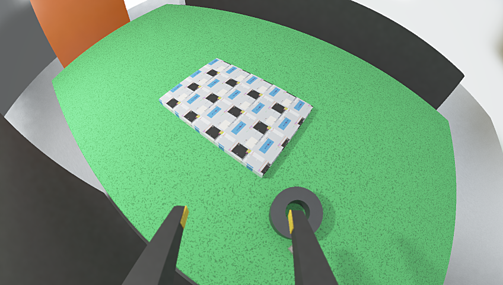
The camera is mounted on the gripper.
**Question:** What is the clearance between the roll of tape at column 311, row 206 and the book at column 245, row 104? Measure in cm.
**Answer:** 3.4 cm

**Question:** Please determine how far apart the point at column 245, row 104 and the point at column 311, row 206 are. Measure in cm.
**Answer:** 19.3 cm

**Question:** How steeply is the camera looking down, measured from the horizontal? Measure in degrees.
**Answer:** 59 deg

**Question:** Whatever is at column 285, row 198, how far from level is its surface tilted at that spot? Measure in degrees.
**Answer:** 0 deg

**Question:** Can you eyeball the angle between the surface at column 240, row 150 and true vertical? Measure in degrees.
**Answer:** 90 deg

